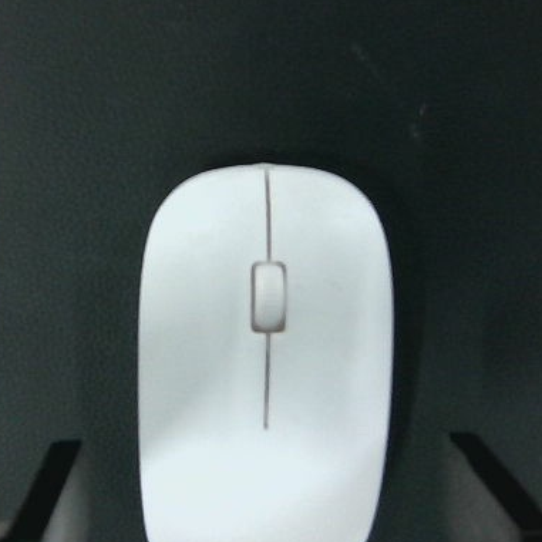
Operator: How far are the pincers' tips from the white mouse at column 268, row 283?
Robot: About 0.046 m from the white mouse at column 268, row 283.
